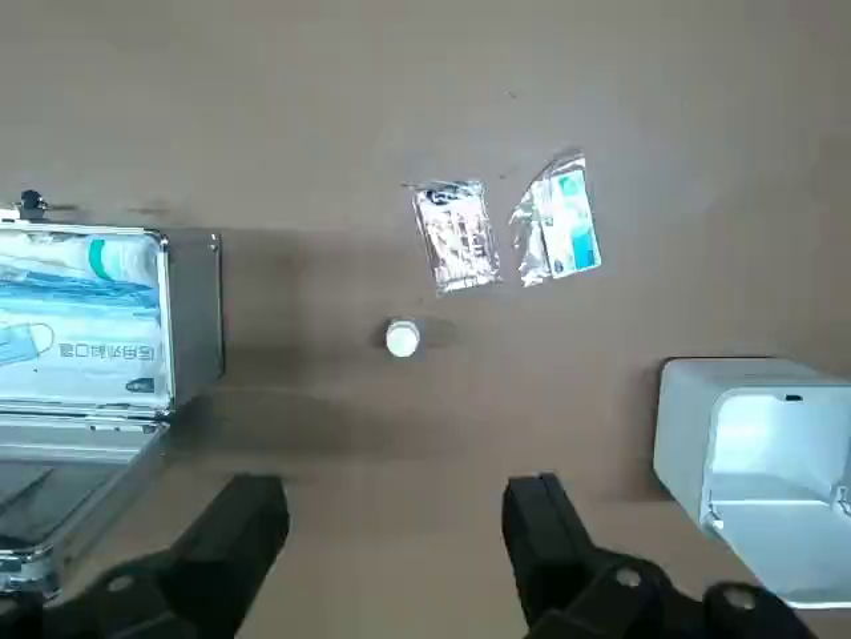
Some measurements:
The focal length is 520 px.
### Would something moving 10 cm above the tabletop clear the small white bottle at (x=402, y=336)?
yes

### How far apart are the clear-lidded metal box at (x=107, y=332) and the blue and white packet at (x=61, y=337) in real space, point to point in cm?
4 cm

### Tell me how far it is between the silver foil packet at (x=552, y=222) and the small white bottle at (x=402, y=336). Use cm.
19 cm

